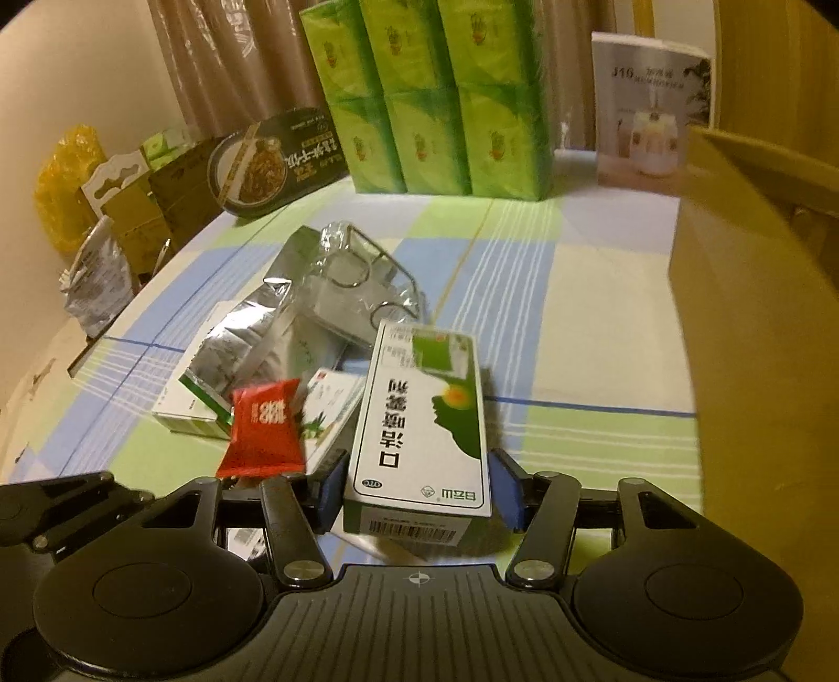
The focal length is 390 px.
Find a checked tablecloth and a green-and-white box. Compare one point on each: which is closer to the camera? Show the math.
Checked tablecloth: at (603, 293), depth ≈ 26.8 cm
Green-and-white box: at (422, 430), depth ≈ 14.1 cm
Comparison: 14.1 < 26.8
Closer: green-and-white box
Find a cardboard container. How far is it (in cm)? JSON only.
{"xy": [754, 324], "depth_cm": 11.4}
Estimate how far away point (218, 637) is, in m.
0.039
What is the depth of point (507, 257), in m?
0.318
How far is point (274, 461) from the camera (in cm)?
18.2
